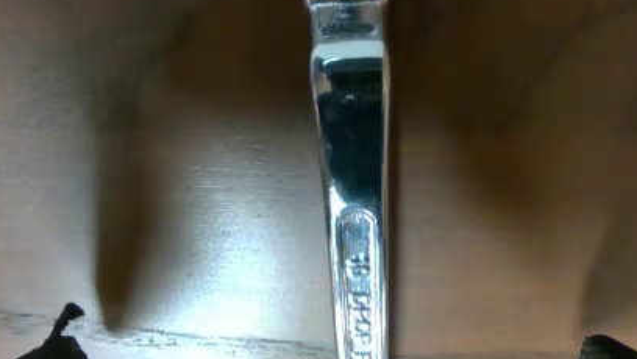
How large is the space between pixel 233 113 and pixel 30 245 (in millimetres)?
49

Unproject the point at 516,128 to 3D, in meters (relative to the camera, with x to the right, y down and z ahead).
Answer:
(0.033, -0.008, 0.085)

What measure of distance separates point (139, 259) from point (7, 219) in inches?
0.99

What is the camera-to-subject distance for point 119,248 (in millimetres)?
97

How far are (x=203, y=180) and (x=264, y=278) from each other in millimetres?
23

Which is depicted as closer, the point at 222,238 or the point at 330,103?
the point at 330,103

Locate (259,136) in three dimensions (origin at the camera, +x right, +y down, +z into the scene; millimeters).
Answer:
(-10, -7, 87)

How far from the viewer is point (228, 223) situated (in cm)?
9.4

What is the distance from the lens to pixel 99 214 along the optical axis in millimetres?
94

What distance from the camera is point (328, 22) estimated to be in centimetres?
7.2

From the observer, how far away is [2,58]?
0.083 metres

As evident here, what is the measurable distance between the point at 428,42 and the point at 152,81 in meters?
0.045

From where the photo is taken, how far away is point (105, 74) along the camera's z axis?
8.3 centimetres

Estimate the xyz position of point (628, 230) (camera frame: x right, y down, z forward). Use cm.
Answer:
(5.7, 0.9, 9.1)

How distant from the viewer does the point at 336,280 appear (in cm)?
8.7

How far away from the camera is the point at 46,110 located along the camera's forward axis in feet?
0.283

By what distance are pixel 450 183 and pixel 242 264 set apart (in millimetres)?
42

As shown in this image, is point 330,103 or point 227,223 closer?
point 330,103

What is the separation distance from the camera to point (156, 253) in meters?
0.097
